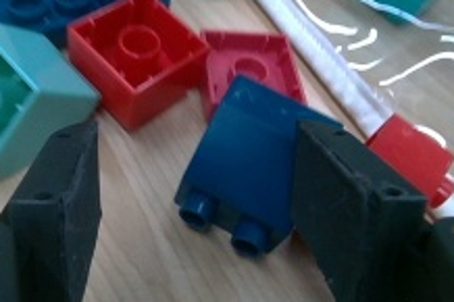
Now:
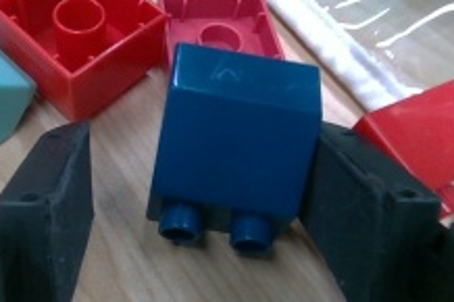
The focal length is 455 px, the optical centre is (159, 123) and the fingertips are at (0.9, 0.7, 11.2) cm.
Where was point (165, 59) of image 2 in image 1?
[205, 82]
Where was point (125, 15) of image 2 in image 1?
[176, 45]
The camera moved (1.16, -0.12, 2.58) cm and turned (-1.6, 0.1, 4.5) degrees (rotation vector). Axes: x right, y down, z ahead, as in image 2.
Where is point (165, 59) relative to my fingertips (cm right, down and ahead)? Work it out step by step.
In image 1: (205, 82)
Lens distortion: small
Corrected for the turn = (205, 82) rotated by (1.6, -0.1, -4.5) degrees = (200, 66)
Parallax in x = 200 − 165 = 35 px
Pixels from centre = 200 − 159 = 41 px
Depth = (focal length × move right − pixels from centre × move ahead) / parallax = (455 × 1.16 − 41 × 2.58) / 35 = (527.8 − 105.78) / 35 = 422.02 / 35 = 12.1 cm
Right of the camera = (x − centre x) × depth / focal length = (165 − 159) × 12.1 / 455 = 0.2 cm
Down from the camera = (y − centre y) × depth / focal length = (59 − 123) × 12.1 / 455 = -1.7 cm
From the fingertips = (right, down, depth) − fingertips = (0.2, -1.7, 12.1) − (0.9, 0.7, 11.2) = (-0.7, -2.4, 0.9) cm
Between the fingers? no
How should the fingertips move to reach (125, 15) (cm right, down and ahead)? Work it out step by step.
In image 1: (176, 45)
Lens distortion: small
Corrected for the turn = (176, 45) rotated by (1.6, -0.1, -4.5) degrees = (169, 31)
Parallax in x = 169 − 125 = 44 px
Pixels from centre = 169 − 159 = 10 px
Depth = (focal length × move right − pixels from centre × move ahead) / parallax = (455 × 1.16 − 10 × 2.58) / 44 = (527.8 − 25.8) / 44 = 502 / 44 = 11.4 cm
Right of the camera = (x − centre x) × depth / focal length = (125 − 159) × 11.4 / 455 = -0.9 cm
Down from the camera = (y − centre y) × depth / focal length = (15 − 123) × 11.4 / 455 = -2.7 cm
From the fingertips = (right, down, depth) − fingertips = (-0.9, -2.7, 11.4) − (0.9, 0.7, 11.2) = (-1.8, -3.4, 0.2) cm
Between the fingers? no
